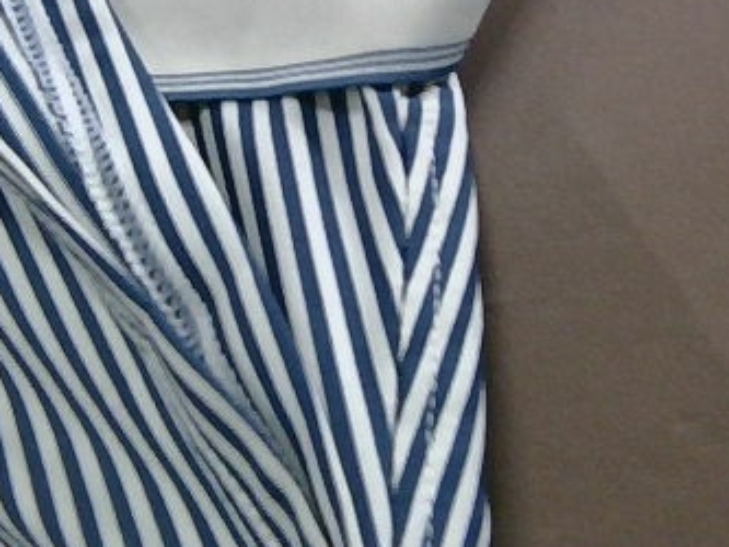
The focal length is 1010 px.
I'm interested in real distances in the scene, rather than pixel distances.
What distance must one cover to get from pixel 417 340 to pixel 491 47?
6.0cm

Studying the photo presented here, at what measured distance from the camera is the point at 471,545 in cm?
18.2

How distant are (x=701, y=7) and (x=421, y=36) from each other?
52 mm

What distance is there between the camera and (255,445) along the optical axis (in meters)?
0.19

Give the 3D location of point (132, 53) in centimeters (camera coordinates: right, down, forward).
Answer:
(-4.8, -4.5, 20.5)

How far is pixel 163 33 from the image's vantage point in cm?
20.6

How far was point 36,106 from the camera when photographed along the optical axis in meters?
0.20

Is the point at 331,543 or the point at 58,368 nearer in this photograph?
the point at 331,543

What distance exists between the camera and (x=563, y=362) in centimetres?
19.4

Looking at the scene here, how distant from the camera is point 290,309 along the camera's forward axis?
0.19 m

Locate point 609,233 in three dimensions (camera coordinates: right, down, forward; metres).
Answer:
(0.046, -0.008, 0.193)

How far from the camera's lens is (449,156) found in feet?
0.63

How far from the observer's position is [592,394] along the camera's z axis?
193 mm

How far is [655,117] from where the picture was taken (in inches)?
7.53

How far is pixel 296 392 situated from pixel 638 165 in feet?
0.25

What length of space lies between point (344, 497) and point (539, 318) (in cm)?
5.0

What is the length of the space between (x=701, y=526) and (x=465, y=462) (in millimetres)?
44

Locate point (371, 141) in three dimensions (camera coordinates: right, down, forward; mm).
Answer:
(1, -26, 195)

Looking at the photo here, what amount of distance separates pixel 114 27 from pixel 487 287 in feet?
0.31

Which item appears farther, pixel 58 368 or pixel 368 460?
pixel 58 368
